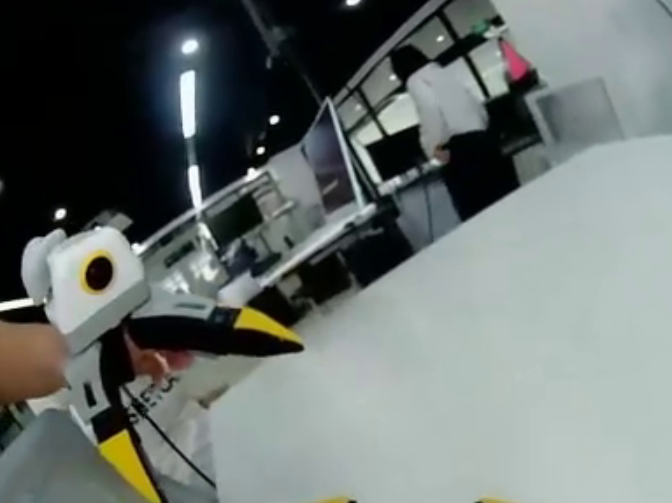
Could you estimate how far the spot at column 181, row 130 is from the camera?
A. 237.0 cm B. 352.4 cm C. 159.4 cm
B
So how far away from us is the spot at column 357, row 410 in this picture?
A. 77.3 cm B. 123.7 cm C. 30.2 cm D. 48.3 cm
C
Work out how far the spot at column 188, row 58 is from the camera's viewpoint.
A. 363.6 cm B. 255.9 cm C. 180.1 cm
B
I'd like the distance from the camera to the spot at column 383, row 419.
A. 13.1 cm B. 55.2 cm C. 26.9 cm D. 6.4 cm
C
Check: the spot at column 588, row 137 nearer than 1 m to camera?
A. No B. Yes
A
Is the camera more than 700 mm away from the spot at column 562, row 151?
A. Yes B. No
A
